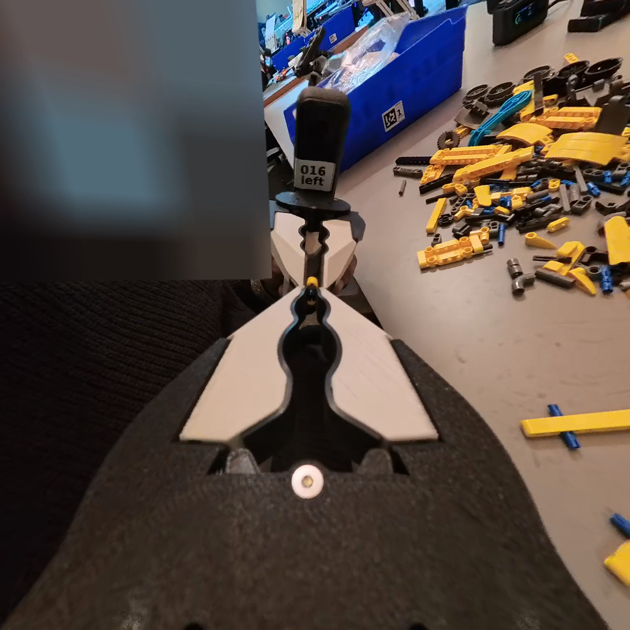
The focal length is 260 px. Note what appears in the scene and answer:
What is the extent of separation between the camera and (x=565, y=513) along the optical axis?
0.135 meters

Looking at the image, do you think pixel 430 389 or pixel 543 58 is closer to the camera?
pixel 430 389

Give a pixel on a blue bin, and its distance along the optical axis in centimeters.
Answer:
(409, 95), 45.0 centimeters

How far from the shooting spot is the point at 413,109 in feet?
1.536

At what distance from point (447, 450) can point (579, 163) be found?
344 mm

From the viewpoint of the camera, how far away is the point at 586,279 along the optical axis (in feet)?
0.627

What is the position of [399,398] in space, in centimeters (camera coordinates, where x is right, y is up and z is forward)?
(2.4, -2.3, 7.4)

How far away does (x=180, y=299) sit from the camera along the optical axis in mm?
231

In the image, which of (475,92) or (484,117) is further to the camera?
(475,92)

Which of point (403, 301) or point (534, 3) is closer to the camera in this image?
point (403, 301)

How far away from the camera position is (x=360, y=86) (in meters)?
0.410

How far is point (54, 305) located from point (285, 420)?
19.3cm

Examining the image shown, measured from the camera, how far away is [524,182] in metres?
0.273

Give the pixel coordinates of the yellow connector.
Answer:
(311,281)

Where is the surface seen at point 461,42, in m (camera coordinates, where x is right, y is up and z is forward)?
(0.234, 0.435, 0.422)

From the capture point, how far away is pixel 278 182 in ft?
3.516

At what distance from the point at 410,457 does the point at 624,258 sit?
0.791ft

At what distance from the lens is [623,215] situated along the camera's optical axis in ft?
0.663

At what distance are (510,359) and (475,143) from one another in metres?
0.299
